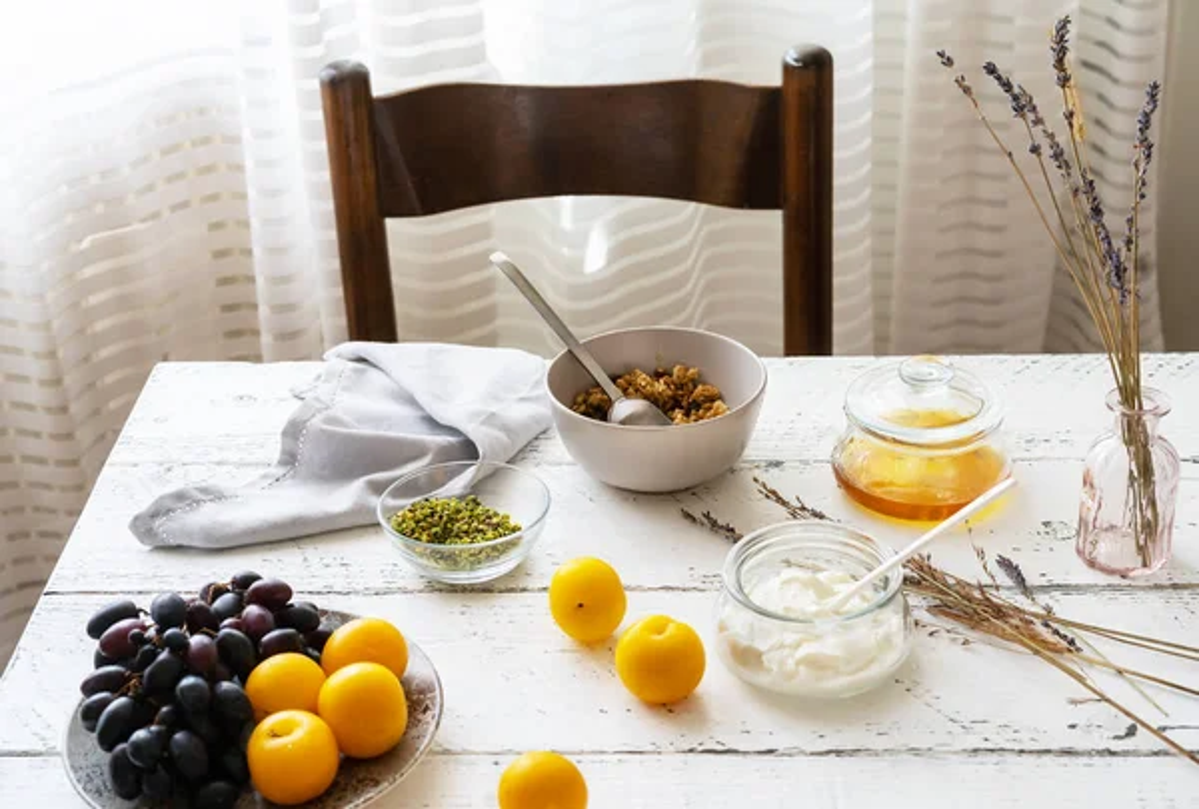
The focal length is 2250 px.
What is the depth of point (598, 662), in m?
1.309
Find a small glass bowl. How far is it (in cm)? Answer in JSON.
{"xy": [812, 638], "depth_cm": 126.9}
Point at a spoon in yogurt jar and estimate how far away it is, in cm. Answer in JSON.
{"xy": [922, 542], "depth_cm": 129.0}
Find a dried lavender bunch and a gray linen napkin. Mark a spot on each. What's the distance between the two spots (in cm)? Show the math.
Dried lavender bunch: pixel (1090, 240), depth ≈ 129.6 cm
Gray linen napkin: pixel (362, 440), depth ≈ 151.2 cm
Offset across the image ≈ 45.7 cm
Depth offset = 151.2 − 129.6 = 21.6 cm
Total distance = √(offset across the image² + depth offset²) = √(45.7² + 21.6²) = 50.5 cm
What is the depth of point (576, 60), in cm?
195.3
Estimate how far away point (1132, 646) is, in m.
1.298
